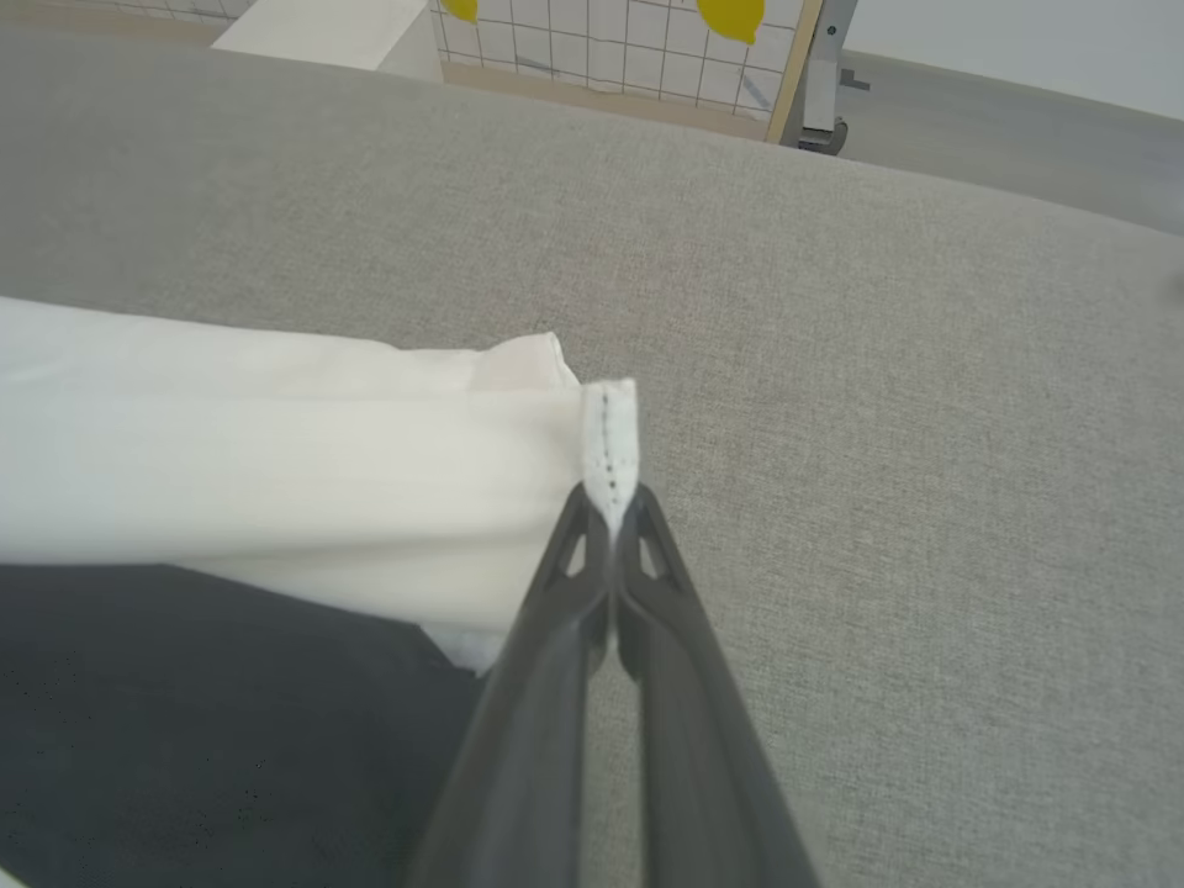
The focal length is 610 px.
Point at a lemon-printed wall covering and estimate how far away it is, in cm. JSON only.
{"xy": [678, 51], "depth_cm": 68.6}
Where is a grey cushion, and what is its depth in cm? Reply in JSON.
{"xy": [1013, 415], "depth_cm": 22.6}
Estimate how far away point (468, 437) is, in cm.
17.8
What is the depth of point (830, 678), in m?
0.18
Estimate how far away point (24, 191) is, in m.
0.27
